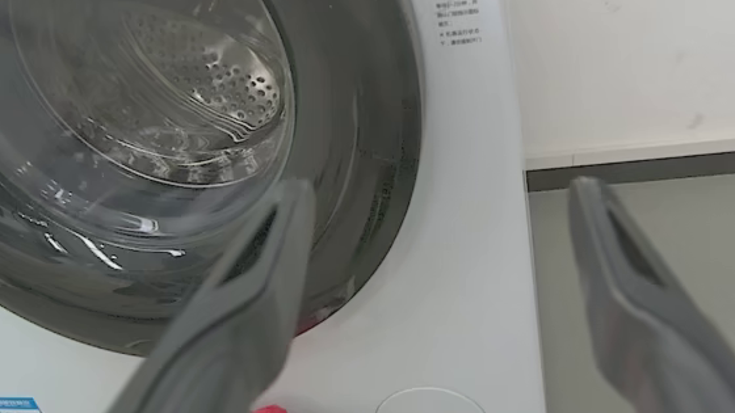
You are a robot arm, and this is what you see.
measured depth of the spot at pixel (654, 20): 97.6 centimeters
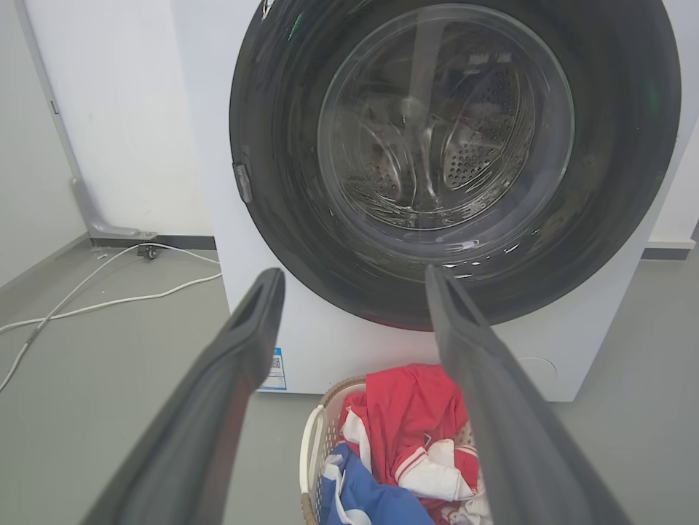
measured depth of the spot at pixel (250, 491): 56.7 centimeters
